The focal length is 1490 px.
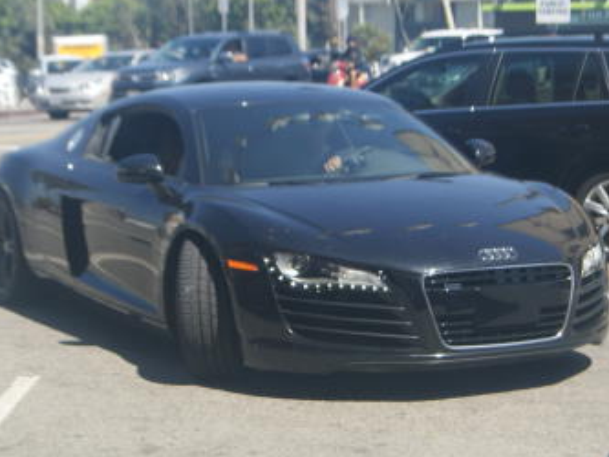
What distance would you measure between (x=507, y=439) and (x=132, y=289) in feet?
8.22

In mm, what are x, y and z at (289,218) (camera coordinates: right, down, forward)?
(-69, -47, 6969)

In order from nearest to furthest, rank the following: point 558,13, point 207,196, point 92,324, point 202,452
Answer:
point 202,452 < point 207,196 < point 92,324 < point 558,13

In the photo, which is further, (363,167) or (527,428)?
(363,167)

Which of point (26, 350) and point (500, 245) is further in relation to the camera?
point (26, 350)

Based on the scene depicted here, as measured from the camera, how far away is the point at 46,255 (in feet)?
29.7

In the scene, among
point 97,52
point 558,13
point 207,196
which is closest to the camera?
point 207,196

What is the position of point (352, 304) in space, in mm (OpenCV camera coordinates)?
(210, 336, 6605)

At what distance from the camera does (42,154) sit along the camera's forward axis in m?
9.45

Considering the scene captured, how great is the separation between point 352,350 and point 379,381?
74 centimetres

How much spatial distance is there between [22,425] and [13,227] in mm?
3064

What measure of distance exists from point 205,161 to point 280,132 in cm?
50

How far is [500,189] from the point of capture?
770cm

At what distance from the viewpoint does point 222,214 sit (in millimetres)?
7130

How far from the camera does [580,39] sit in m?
11.7

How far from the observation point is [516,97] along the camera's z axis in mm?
11821

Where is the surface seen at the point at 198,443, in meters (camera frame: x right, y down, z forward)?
(-0.45, 0.90, 6.27)

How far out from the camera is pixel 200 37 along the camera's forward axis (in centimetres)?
3271

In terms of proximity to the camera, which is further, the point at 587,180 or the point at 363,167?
the point at 587,180

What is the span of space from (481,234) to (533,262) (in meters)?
0.26

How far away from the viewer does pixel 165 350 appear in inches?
325

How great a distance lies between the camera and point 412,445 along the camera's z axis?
6167 mm

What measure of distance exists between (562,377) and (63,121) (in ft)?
94.2
